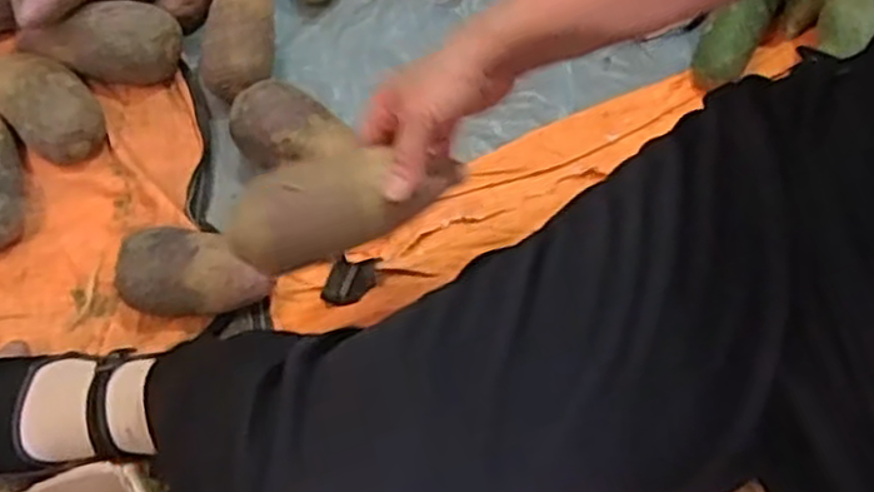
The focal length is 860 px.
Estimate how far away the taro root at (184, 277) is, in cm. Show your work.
Edge pixels: (115, 281), (273, 281)
Actual size ≈ 13.2 cm
Apparent size = 273 - 115 = 158 px
Depth = focal length × actual size / apparent size = 860 × 13.2 / 158 = 71.8 cm
